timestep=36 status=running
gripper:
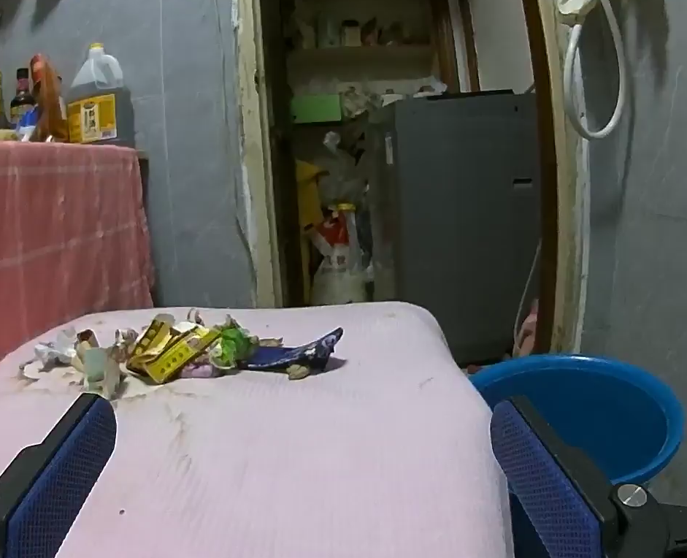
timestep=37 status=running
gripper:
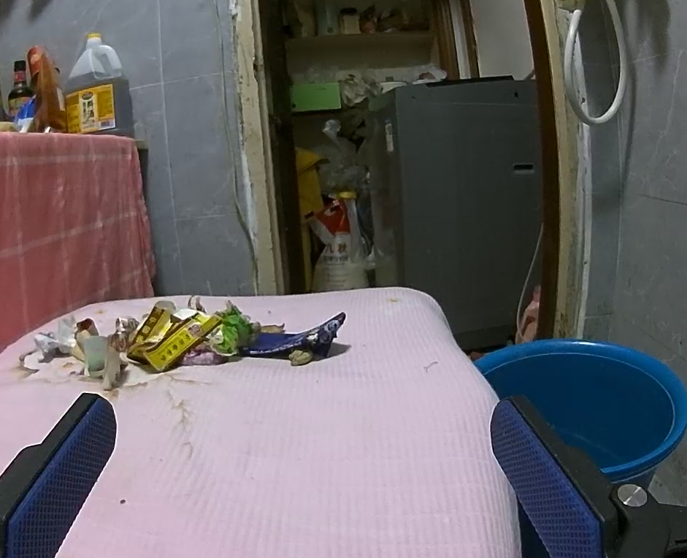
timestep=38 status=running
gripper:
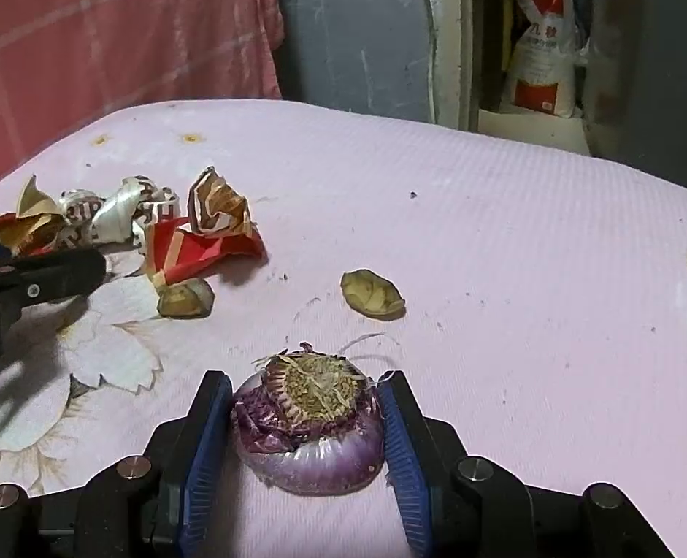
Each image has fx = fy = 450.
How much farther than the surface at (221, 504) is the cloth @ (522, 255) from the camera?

Something like 6.2 centimetres.

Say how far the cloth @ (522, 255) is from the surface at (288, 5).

Just about 59.3 centimetres.

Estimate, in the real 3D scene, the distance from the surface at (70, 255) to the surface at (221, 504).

11.3 centimetres or so.

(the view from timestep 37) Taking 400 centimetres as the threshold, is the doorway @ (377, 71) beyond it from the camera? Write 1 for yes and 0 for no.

0

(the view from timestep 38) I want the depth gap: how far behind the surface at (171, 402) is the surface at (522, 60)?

About 114.2 centimetres further away.

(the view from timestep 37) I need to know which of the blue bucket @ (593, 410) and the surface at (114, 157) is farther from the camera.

The surface at (114, 157) is the more distant one.

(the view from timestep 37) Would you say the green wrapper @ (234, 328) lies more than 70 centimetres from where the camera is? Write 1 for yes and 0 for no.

0

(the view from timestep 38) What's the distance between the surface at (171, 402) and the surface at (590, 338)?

Best guess: 13.2 centimetres.

